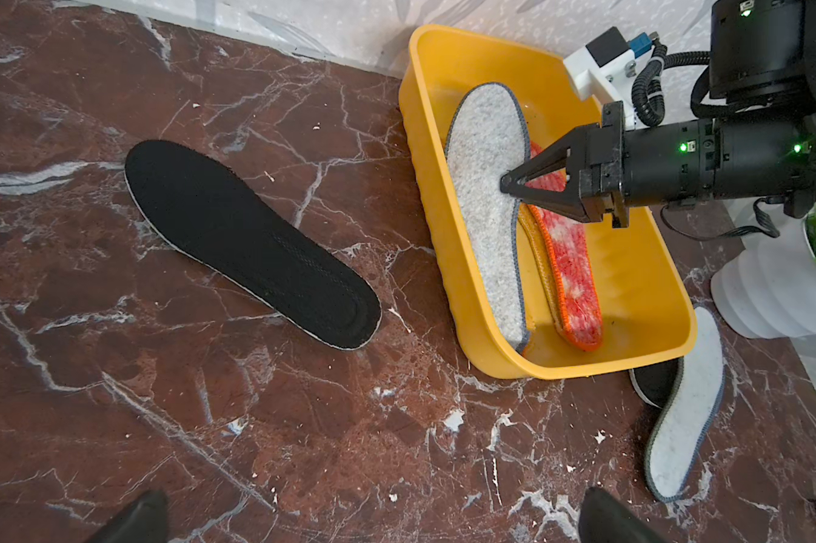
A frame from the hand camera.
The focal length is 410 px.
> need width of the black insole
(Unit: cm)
approximately 6.7 cm
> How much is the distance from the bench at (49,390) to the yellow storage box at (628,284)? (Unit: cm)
approximately 51.9 cm
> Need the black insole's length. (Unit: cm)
approximately 23.7 cm
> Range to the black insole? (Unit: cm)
approximately 32.8 cm
